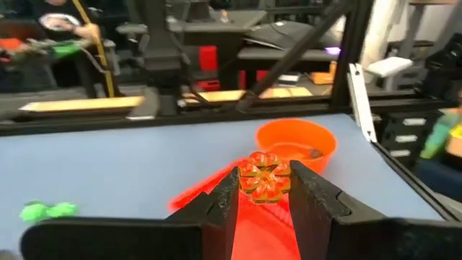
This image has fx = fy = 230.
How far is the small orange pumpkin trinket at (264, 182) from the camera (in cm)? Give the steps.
True size ≈ 2.4 cm
Edge pixels: (264, 152), (264, 203)
Size in the image = 203 − 152 = 51 px
Distance = focal length × true size / size in the image = 230 × 2.4 / 51 = 10.8 cm
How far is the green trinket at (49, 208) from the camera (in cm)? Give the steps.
True size ≈ 6.5 cm
Edge pixels: (19, 215), (73, 204)
Size in the image = √((73 − 19)² + (215 − 204)²) = 55 px
Distance = focal length × true size / size in the image = 230 × 6.5 / 55 = 27.2 cm
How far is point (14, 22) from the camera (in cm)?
172.0
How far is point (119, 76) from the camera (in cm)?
233.0
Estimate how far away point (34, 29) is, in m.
1.740
